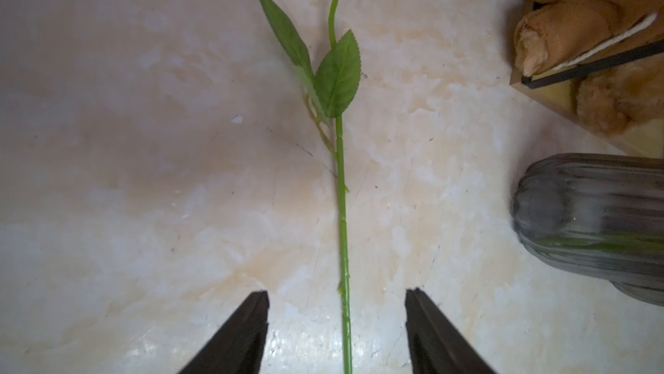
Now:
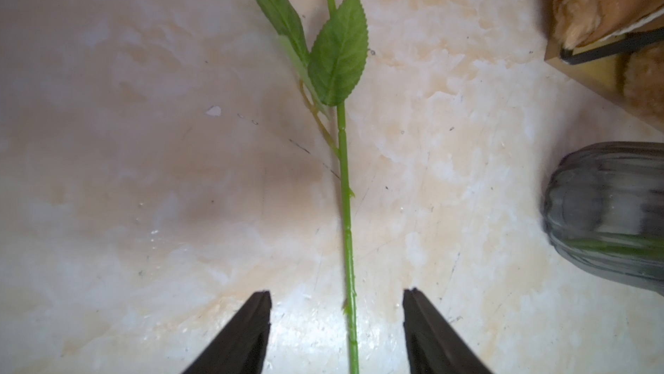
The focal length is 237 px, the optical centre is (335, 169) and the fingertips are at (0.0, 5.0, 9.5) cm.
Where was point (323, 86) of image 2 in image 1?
[325, 102]
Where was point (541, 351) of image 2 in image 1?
[515, 339]
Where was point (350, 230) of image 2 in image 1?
[345, 221]
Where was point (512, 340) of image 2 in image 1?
[488, 327]
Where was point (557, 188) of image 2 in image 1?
[523, 192]
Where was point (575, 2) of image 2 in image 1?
[528, 40]
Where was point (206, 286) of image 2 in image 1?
[225, 263]
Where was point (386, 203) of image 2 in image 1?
[376, 200]
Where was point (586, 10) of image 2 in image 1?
[536, 46]
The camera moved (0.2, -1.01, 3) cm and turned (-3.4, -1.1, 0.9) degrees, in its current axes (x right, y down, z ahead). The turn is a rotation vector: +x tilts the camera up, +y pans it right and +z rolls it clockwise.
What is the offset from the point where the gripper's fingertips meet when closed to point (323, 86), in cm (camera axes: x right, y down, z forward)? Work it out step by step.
In image 1: (325, 102)
Lens distortion: small
With the camera's turn undone = (325, 102) rotated by (3.4, 1.1, -0.9) degrees = (328, 87)
Parallax in x = 328 - 323 = 5 px, too small to triangulate
Estimated depth ≈ 13.3 cm
Right of the camera ≈ -0.7 cm
Down from the camera ≈ -4.4 cm
From the fingertips = (right, down, depth) - fingertips = (-0.7, -4.4, 13.3) - (0.0, 5.0, 9.5) = (-0.7, -9.4, 3.8) cm
Between the fingers? no
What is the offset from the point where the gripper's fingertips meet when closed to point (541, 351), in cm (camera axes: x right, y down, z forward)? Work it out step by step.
In image 1: (515, 339)
Lens distortion: small
With the camera's turn undone = (515, 339) rotated by (3.4, 1.1, -0.9) degrees = (517, 318)
Parallax in y = 318 - 351 = -33 px
Pixels from centre = 318 - 169 = 149 px
Depth = (focal length × move down - pixels from centre × move ahead) / parallax = (237 × (-1.01) - 149 × 3) / (-33) = (-239.37 - 447) / (-33) = -686.37 / (-33) = 20.8 cm
Right of the camera ≈ 18.1 cm
Down from the camera ≈ 15.0 cm
From the fingertips = (right, down, depth) - fingertips = (18.1, 15.0, 20.8) - (0.0, 5.0, 9.5) = (18.1, 10.0, 11.3) cm
Between the fingers? no
